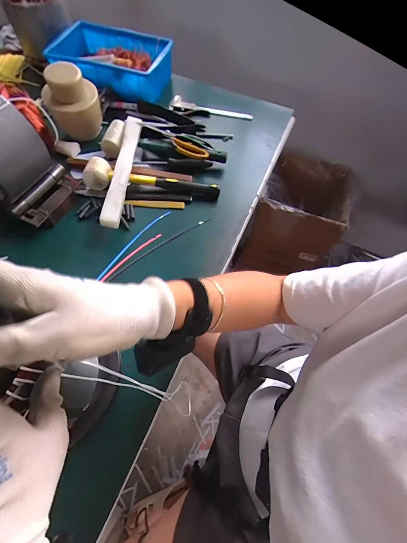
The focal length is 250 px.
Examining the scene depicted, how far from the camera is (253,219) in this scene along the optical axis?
3.546ft

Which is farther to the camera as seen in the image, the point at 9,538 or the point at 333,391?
the point at 333,391

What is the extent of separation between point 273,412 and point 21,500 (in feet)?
1.12

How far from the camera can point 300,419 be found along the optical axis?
0.26 meters

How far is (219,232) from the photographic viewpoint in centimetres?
52.3

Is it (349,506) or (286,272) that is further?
(286,272)

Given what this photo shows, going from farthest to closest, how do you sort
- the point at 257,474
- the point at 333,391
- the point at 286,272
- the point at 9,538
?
the point at 286,272 → the point at 257,474 → the point at 333,391 → the point at 9,538

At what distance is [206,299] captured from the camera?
246 mm

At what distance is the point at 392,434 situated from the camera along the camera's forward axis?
0.17 metres

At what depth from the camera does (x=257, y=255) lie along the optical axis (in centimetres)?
120.6

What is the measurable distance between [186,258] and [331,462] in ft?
1.24

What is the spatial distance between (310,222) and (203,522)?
0.99m

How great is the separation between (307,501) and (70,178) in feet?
2.09

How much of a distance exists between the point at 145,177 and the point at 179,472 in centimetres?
103.1

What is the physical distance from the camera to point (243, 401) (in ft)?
1.55

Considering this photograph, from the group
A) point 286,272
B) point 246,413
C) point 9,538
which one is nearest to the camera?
point 9,538

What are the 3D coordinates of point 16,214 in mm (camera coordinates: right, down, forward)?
(-341, -102, 458)

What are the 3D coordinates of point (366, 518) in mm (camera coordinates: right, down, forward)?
(117, 177, 167)

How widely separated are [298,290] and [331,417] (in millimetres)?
135

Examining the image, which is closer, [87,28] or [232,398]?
[232,398]

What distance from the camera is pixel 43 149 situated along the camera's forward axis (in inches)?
17.25

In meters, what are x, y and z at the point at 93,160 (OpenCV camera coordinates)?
(-0.231, -0.230, 0.532)

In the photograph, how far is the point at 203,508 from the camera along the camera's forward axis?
42.1 centimetres
